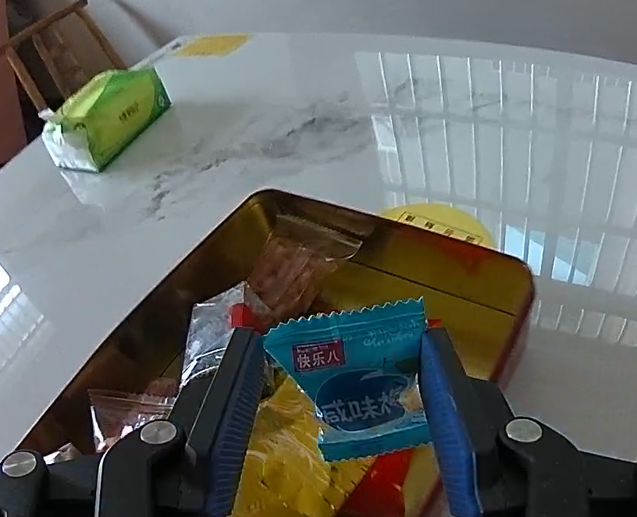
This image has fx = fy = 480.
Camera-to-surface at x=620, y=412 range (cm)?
19.5cm
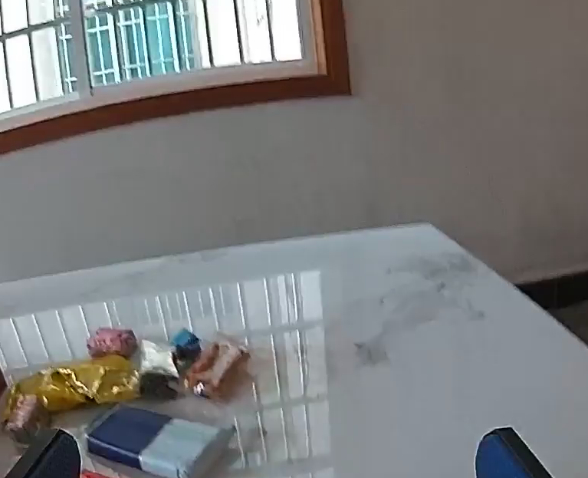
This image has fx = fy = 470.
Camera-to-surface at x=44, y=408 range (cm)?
35.9cm
